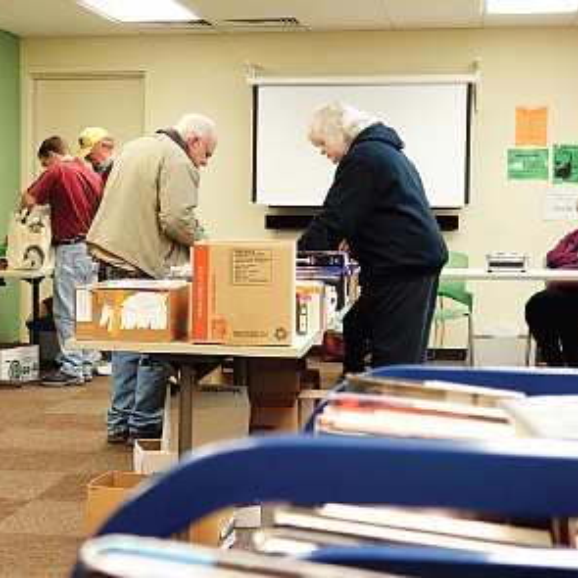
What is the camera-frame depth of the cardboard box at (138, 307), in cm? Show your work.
Opposite edges: (75, 308), (188, 312)
Real size across the view: about 35.9 cm
Size in the image = sqrt((188 - 75)^2 + (312 - 308)^2) = 113 px
Focal length: about 1530 px
Depth = focal length * real size / size in the image = 1530 * 35.9 / 113 = 486.1 cm
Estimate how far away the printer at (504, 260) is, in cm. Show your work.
Opposite edges: (486, 261), (527, 261)
Real size across the view: about 23.8 cm
Size in the image = 527 - 486 = 41 px
Depth = focal length * real size / size in the image = 1530 * 23.8 / 41 = 888.1 cm
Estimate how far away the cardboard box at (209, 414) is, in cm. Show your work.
Opposite edges: (163, 423), (250, 404)
Real size across the view: about 31.3 cm
Size in the image = sqrt((250 - 163)^2 + (423 - 404)^2) = 89 px
Depth = focal length * real size / size in the image = 1530 * 31.3 / 89 = 538.1 cm
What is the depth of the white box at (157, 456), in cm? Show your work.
Opposite edges: (132, 457), (177, 457)
Real size across the view: about 16.5 cm
Size in the image = 177 - 132 = 45 px
Depth = focal length * real size / size in the image = 1530 * 16.5 / 45 = 561.0 cm
